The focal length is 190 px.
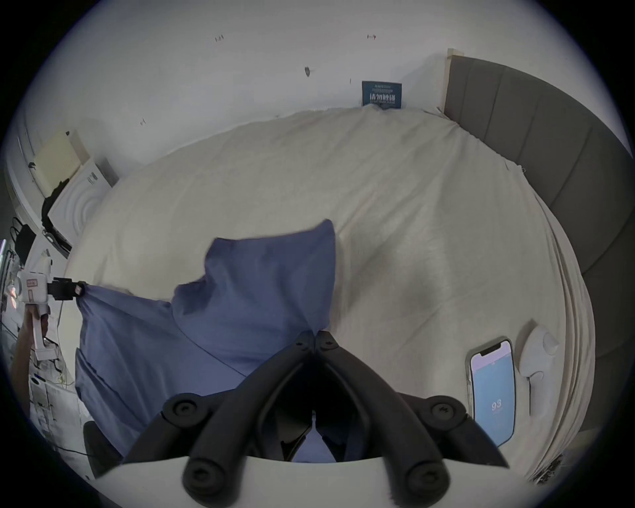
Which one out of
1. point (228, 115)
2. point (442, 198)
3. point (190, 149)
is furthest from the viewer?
point (228, 115)

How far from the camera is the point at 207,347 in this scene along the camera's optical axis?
0.172m

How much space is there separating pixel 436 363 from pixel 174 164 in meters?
0.879

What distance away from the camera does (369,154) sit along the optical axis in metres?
0.335

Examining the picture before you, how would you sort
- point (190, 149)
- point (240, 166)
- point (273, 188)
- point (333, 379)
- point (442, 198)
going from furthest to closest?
1. point (190, 149)
2. point (240, 166)
3. point (273, 188)
4. point (442, 198)
5. point (333, 379)

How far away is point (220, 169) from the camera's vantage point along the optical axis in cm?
39.2

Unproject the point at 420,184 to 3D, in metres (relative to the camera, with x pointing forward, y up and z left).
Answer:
(0.265, 0.115, -0.169)

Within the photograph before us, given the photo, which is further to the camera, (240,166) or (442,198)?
(240,166)

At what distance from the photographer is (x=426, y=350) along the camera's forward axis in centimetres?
15.6

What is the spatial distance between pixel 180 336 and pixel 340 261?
0.227 m

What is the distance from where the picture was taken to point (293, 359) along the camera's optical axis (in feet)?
0.256

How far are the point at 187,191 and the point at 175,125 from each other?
792 mm

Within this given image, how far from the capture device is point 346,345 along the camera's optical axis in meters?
0.173

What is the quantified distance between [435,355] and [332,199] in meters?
0.244

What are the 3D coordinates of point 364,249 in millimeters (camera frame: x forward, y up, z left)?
(223, 6, -57)

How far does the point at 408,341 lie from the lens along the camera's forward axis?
164mm

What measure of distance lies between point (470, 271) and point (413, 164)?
0.222 meters

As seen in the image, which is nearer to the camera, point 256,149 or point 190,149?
point 256,149

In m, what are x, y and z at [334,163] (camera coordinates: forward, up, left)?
(0.331, 0.174, -0.032)

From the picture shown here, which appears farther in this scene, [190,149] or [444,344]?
[190,149]

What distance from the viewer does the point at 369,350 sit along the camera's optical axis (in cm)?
16.7

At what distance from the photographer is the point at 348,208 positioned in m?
0.259

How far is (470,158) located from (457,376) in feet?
1.426
